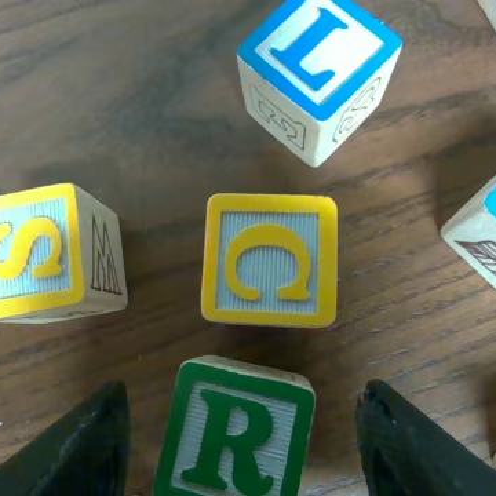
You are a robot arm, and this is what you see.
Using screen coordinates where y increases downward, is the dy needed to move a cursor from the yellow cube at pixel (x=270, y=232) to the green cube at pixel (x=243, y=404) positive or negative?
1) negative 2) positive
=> 2) positive
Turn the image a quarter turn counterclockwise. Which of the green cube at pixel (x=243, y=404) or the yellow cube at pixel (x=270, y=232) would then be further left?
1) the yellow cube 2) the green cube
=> 1) the yellow cube
